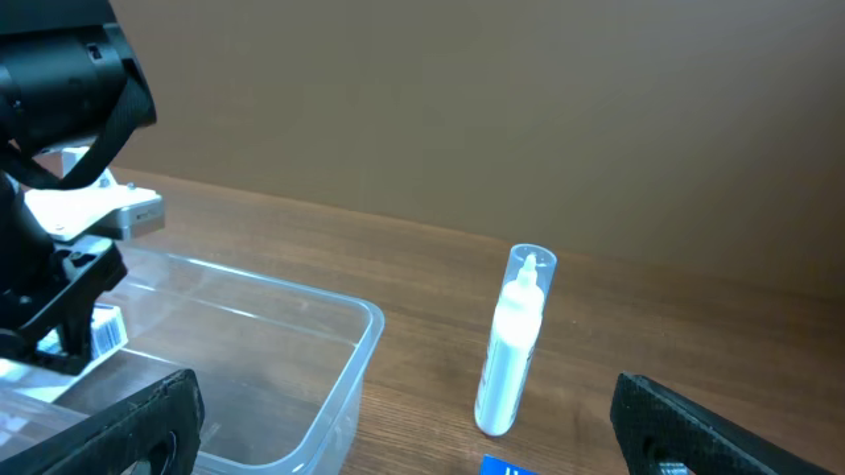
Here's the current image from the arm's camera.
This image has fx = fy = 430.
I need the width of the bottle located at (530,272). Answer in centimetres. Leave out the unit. 2.7
